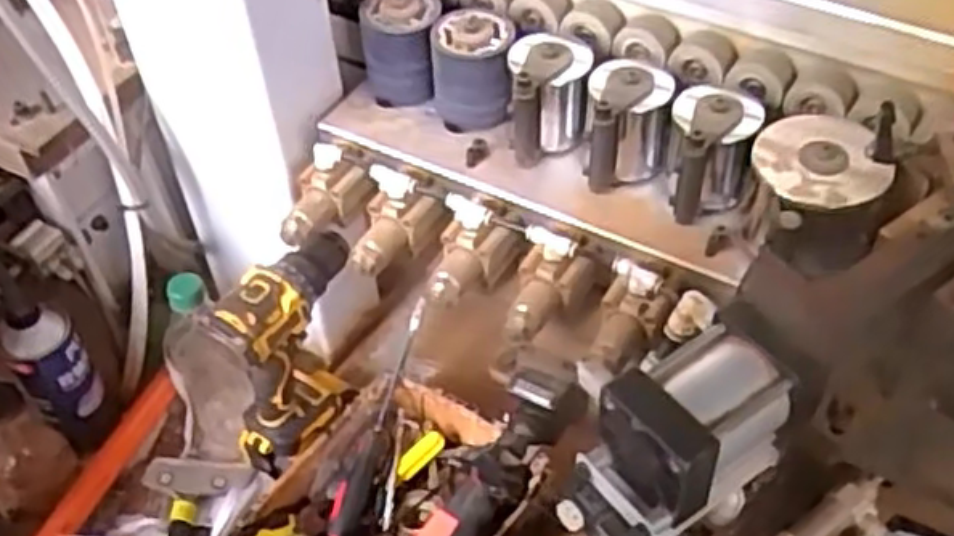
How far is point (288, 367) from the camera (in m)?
0.902
